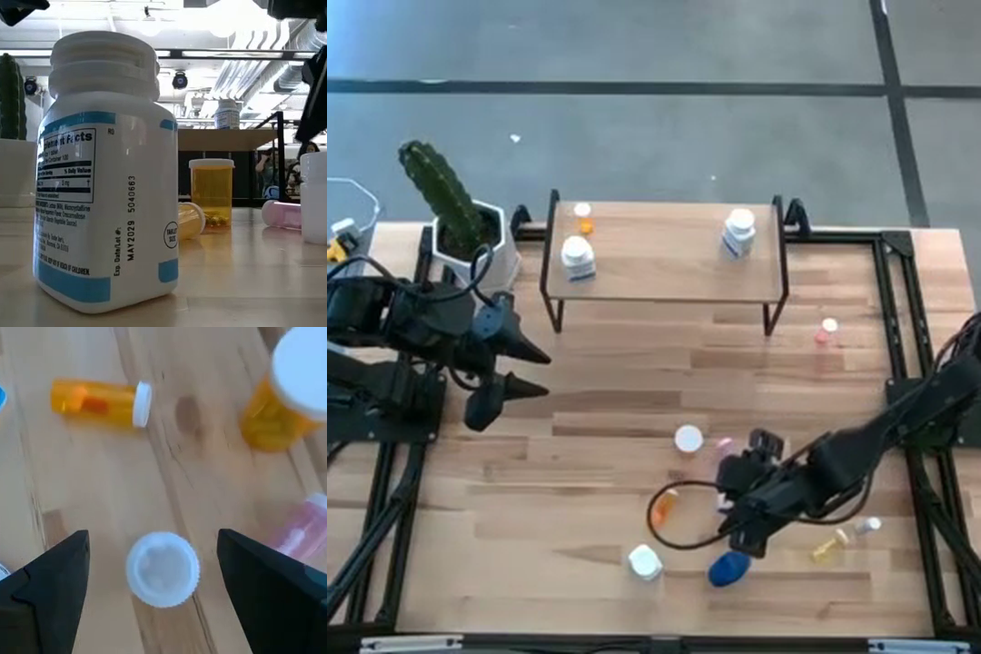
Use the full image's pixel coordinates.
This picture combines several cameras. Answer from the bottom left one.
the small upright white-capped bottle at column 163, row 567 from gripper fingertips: 1.9 centimetres.
